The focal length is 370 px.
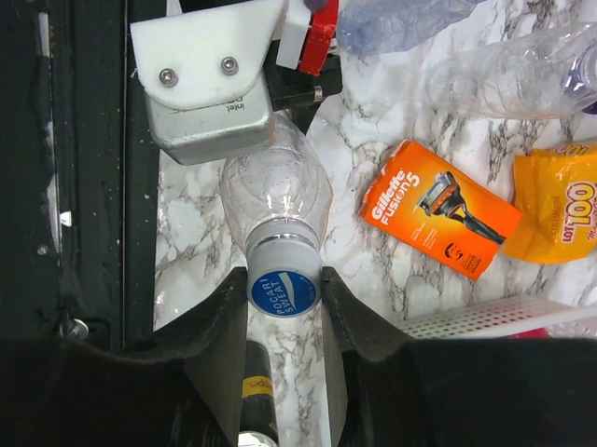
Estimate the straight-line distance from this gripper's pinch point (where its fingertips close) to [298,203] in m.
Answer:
0.035

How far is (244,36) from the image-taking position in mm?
118

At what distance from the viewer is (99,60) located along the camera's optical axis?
13.46 inches

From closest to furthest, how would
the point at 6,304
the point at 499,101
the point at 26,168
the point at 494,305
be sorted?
the point at 499,101, the point at 26,168, the point at 6,304, the point at 494,305

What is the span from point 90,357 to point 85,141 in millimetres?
388

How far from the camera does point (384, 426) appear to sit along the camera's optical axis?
3.9cm

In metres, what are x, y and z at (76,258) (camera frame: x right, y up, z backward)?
(-0.244, -0.036, -0.393)

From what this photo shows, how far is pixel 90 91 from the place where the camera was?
348 mm

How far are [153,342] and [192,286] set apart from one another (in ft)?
1.189

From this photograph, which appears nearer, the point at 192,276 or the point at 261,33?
the point at 261,33

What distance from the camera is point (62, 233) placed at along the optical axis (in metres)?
0.383

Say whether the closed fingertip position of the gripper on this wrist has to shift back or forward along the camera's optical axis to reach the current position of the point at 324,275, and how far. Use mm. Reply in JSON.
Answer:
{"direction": "back", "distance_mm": 19}

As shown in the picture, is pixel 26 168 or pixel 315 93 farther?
pixel 26 168

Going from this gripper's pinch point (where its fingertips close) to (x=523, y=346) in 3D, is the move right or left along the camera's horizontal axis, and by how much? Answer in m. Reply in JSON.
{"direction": "right", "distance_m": 0.027}

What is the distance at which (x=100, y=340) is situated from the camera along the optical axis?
0.419 metres

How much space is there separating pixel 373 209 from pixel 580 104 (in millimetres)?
202

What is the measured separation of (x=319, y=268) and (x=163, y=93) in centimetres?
8.1

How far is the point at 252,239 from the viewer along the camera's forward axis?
152 mm

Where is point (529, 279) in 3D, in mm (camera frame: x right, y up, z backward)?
(309, -74, -491)

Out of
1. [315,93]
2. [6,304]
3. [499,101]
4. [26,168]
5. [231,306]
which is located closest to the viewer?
[231,306]

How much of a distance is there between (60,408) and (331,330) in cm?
5.8

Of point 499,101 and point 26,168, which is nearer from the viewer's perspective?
point 499,101

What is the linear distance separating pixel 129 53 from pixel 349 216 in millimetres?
280

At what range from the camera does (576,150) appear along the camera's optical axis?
15.43 inches

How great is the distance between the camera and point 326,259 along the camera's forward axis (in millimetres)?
437

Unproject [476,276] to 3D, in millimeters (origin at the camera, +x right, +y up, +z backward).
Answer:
(215, -62, -447)

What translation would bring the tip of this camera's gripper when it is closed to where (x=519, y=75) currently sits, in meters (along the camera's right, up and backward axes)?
(0.162, 0.127, -0.110)
